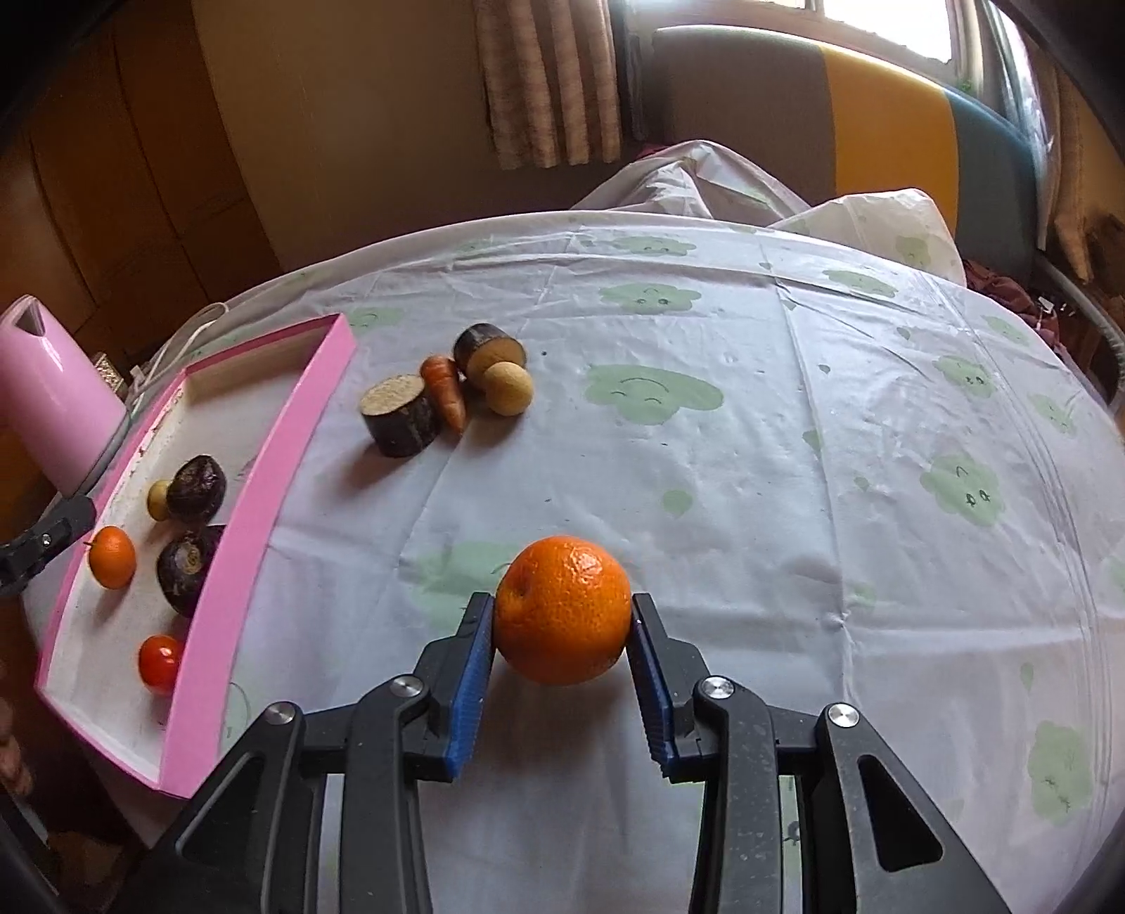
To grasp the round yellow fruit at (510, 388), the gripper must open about 2.4 centimeters.
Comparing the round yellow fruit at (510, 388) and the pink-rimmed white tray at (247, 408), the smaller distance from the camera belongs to the round yellow fruit.
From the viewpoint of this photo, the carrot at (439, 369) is 21.2 centimeters away.
